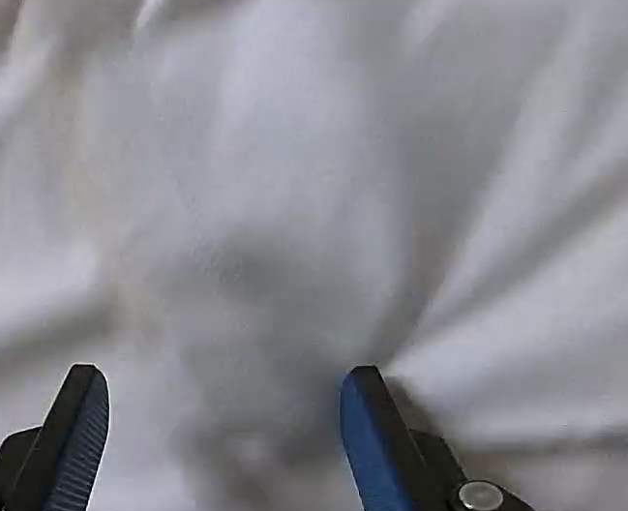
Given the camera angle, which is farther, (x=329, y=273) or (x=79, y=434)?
(x=329, y=273)

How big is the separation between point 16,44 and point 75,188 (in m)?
0.049

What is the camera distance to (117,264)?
14.7cm

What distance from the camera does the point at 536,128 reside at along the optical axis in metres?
0.120

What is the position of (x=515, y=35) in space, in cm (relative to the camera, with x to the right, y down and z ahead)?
(4.5, -4.7, 11.9)

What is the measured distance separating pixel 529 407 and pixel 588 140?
0.058 m

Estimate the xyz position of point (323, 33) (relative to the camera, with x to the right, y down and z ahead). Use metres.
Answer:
(0.003, -0.051, 0.131)

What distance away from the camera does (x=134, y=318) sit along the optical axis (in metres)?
0.147

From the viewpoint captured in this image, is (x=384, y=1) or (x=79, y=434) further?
(x=384, y=1)

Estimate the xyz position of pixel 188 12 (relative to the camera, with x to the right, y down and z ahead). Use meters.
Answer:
(-0.031, -0.062, 0.139)

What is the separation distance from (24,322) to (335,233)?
0.295 ft

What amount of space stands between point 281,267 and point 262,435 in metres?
0.041

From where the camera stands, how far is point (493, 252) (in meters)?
0.124

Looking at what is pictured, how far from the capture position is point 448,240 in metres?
0.127

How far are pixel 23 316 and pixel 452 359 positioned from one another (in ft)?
0.372

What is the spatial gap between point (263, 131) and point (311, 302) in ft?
0.135

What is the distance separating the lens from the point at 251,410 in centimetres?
14.0

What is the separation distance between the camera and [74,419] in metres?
0.098

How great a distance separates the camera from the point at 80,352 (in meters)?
0.150

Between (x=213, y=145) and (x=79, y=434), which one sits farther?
(x=213, y=145)

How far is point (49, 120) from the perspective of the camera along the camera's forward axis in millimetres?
150
